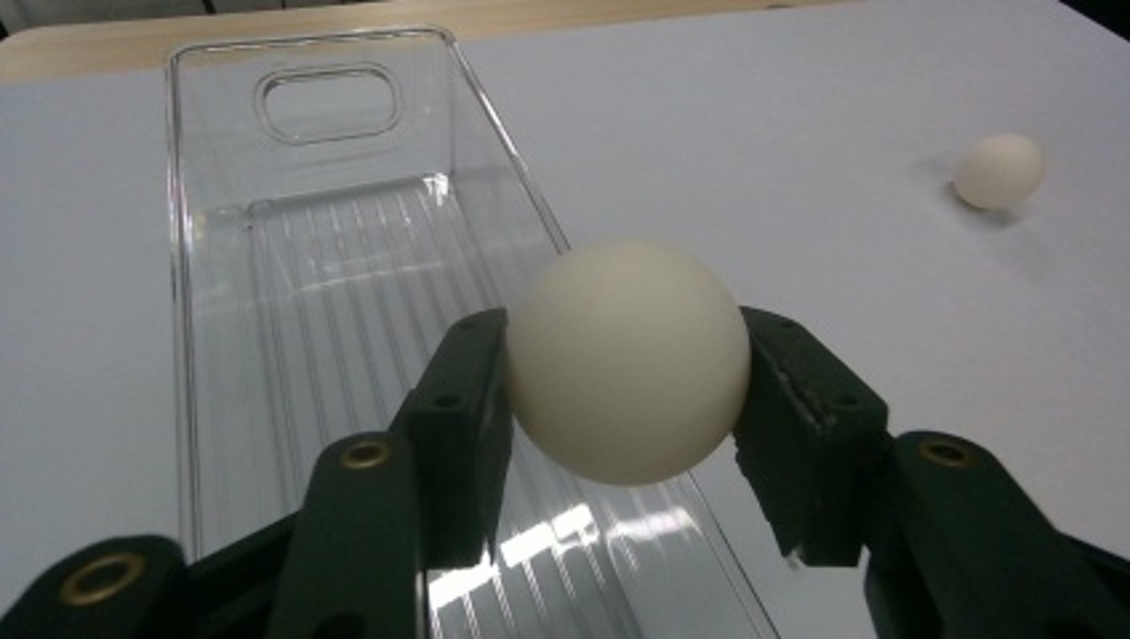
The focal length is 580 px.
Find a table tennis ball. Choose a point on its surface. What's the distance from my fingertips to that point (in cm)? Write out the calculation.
Where the fingertips would meet: at (617, 352), depth ≈ 11.2 cm
Table tennis ball: at (624, 331), depth ≈ 7.1 cm
Forward = object depth - fingertip depth = 7.1 - 11.2 = -4.1 cm
Right of the fingertips ≈ -0.3 cm
Down from the fingertips ≈ -0.5 cm
Distance = √(forward² + right² + down²) = √((-4.1)² + (-0.3)² + (-0.5)²) = 4.1 cm
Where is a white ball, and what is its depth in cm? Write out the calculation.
Location: (998, 174)
Edges: (975, 146), (1024, 195)
Apparent size = √((1024 - 975)² + (195 - 146)²) = 69 px
Physical size ≈ 3.5 cm
Depth = focal length · physical size / apparent size = 580 · 3.5 / 69 = 29.4 cm
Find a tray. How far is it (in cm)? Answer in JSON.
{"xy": [366, 230], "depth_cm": 25.2}
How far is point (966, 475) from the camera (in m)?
0.055
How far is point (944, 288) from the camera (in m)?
0.277
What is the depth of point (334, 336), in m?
0.218
